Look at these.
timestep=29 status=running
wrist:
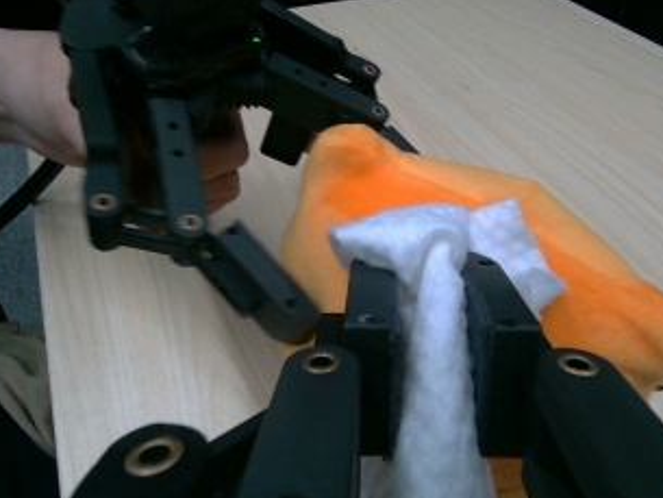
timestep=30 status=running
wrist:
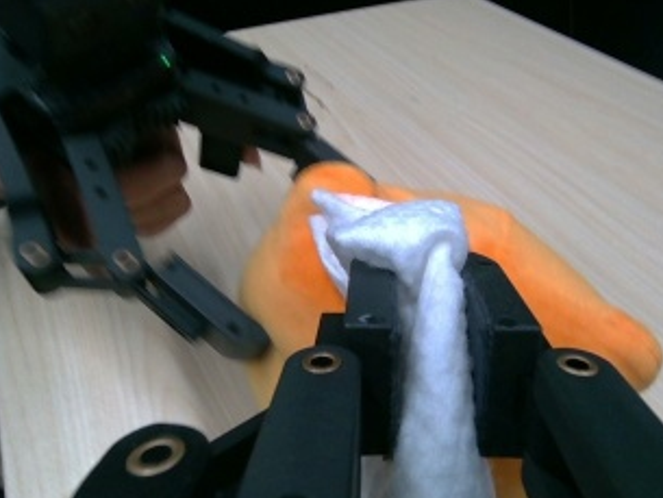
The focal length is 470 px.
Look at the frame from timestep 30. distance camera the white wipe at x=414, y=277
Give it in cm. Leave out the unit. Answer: 9.2
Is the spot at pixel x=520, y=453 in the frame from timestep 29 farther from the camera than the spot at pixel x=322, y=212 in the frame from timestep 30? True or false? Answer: False.
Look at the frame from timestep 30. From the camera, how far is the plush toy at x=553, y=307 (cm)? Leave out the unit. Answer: 10.0
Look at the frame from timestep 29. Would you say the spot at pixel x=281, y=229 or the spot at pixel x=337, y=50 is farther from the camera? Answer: spot at pixel x=281, y=229
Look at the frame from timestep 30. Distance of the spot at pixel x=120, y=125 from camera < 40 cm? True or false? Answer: True.
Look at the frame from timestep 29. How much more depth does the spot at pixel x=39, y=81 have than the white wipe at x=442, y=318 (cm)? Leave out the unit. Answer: 10.7
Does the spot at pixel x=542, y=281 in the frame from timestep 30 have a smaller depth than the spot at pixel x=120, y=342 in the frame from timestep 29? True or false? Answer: True.
